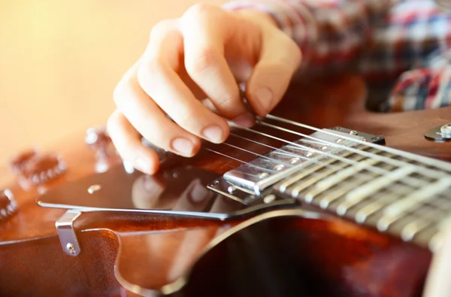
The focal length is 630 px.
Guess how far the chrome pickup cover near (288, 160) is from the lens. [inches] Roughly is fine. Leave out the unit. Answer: 12
